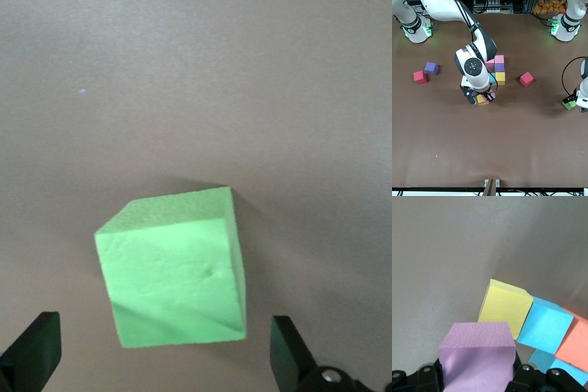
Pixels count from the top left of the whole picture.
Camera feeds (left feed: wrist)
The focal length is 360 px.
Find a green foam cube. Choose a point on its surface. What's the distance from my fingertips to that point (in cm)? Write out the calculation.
Where the fingertips would meet: at (166, 333), depth ≈ 16.4 cm
Green foam cube: at (172, 270), depth ≈ 16.2 cm
Ahead = object depth - fingertip depth = 16.2 - 16.4 = -0.2 cm
Right of the fingertips ≈ 0.3 cm
Down from the fingertips ≈ -3.0 cm
Distance = √(ahead² + right² + down²) = √((-0.2)² + 0.3² + (-3.0)²) = 3.0 cm
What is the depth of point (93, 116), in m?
0.211
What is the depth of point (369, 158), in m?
0.194
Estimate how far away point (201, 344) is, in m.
0.235
